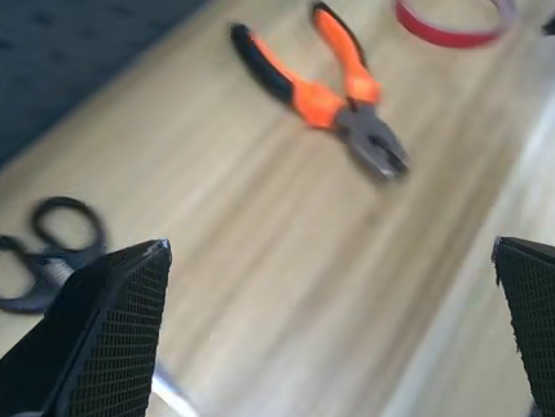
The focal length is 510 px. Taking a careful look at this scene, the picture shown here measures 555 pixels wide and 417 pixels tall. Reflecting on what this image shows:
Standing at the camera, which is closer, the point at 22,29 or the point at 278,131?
the point at 22,29

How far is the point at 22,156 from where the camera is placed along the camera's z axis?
286 mm

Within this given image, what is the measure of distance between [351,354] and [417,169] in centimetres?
11.7

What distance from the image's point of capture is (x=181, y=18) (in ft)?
1.146

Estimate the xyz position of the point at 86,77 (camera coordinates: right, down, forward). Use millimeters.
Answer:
(-111, -77, 299)

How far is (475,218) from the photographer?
0.908 feet

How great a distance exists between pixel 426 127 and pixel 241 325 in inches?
6.57

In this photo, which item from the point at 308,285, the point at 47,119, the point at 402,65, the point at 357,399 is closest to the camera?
the point at 357,399

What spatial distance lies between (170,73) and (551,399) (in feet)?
0.961

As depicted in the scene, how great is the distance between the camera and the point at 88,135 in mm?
295

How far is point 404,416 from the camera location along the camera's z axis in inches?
8.67

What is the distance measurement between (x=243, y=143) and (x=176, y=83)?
63 millimetres

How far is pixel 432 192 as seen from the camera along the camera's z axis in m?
0.285

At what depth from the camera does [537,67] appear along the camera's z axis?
0.346 m

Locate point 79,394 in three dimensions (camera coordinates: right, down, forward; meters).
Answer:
(-0.024, 0.023, 0.063)

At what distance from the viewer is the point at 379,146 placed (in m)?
0.293

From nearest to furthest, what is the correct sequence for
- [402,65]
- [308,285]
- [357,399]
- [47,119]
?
[357,399]
[308,285]
[47,119]
[402,65]

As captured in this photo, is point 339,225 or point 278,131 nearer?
point 339,225

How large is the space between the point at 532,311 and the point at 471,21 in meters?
0.336

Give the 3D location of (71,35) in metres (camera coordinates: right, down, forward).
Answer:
(-0.110, -0.093, 0.275)

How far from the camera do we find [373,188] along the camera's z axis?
285 millimetres

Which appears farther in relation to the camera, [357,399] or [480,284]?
[480,284]

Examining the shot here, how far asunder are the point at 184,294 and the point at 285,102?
0.446 feet
